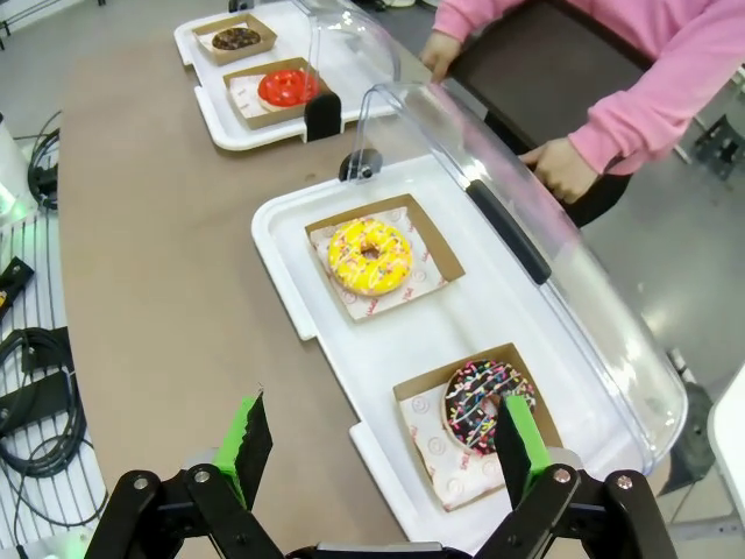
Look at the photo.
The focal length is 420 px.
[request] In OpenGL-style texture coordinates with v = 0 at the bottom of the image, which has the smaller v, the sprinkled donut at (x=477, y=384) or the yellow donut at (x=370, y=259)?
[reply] the sprinkled donut
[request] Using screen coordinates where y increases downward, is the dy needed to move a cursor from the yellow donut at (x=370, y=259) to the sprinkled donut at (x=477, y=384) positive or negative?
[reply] positive
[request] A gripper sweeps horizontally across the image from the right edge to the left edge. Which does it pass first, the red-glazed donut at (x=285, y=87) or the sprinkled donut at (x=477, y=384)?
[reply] the sprinkled donut
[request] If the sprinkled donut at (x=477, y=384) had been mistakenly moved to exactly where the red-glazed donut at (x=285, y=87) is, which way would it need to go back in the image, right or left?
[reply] right
